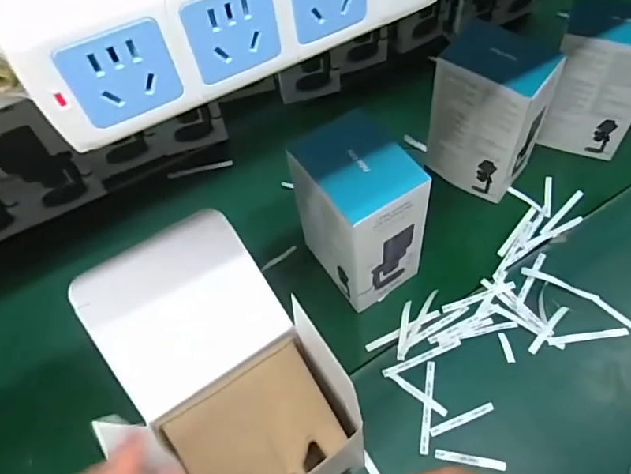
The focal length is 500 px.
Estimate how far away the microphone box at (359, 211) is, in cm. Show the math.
Endpoints: (311, 132), (416, 274)
Actual span ≈ 24.3 cm
Span in pixels = sqrt((416 - 311)^2 + (274 - 132)^2) = 177 px
Depth = focal length * actual span / span in pixels = 500 * 24.3 / 177 = 68.6 cm
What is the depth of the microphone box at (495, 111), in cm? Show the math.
Endpoints: (512, 32), (452, 185)
Actual span ≈ 26.1 cm
Span in pixels = sqrt((512 - 452)^2 + (185 - 32)^2) = 164 px
Depth = focal length * actual span / span in pixels = 500 * 26.1 / 164 = 79.6 cm
